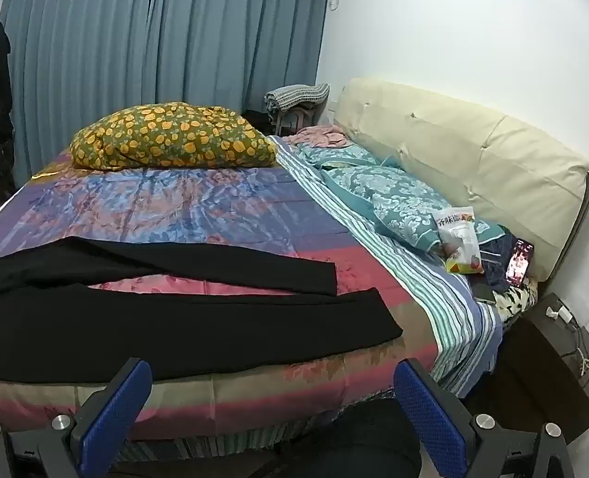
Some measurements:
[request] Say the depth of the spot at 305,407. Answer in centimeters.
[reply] 39.4cm
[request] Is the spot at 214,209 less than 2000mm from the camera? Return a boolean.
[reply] true
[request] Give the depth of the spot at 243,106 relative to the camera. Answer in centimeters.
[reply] 245.6cm
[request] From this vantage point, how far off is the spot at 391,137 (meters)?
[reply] 1.329m
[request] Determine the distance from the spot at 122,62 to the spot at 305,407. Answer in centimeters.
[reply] 273.2cm
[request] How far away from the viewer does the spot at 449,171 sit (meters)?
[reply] 1.024m
